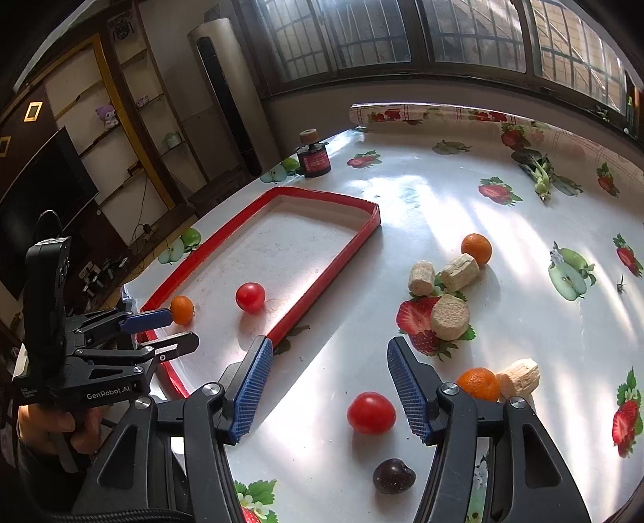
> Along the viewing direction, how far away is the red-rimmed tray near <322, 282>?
24.0 cm
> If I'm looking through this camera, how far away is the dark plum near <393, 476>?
11.6 cm
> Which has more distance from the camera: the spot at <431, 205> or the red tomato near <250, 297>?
the spot at <431, 205>
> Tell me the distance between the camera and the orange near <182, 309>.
25.6 cm
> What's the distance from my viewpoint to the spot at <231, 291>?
29.2 cm
